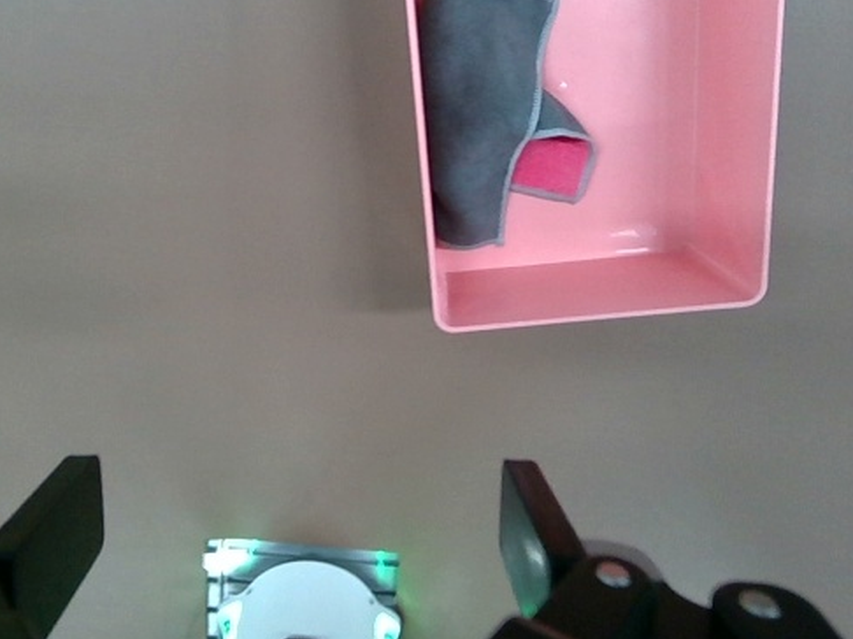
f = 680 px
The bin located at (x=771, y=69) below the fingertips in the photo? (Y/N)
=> N.
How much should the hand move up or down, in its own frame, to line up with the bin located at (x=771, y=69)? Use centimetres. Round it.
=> The gripper should go 13 centimetres up.
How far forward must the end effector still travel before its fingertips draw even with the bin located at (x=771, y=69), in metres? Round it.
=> That'd be 0.30 metres.
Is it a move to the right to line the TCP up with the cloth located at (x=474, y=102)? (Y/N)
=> Y
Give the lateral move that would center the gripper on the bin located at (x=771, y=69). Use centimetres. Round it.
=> Should be 29 centimetres right.
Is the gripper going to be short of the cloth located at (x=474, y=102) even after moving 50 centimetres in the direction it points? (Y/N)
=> N
